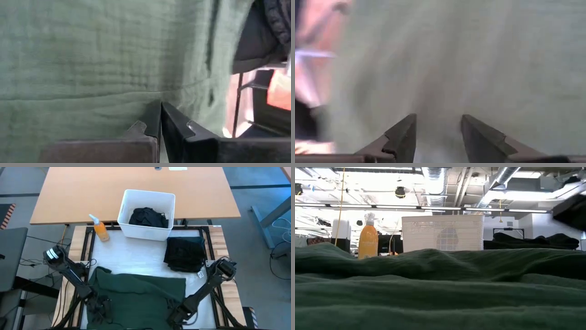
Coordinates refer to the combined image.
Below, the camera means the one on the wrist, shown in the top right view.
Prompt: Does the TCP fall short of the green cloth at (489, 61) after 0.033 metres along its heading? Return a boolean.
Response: False

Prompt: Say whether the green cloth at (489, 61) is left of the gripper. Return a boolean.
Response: False

